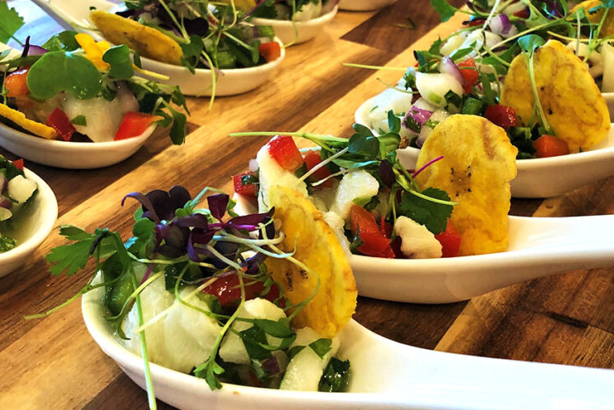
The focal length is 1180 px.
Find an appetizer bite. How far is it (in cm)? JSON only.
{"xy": [223, 287], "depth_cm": 25.6}
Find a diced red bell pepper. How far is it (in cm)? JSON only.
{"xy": [234, 289], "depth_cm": 25.5}
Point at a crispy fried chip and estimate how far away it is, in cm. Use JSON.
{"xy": [317, 261], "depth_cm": 25.1}
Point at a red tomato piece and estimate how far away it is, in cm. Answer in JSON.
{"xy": [369, 234], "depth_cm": 28.1}
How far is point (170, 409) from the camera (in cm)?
26.2
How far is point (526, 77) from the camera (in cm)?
33.2
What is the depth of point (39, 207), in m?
0.299
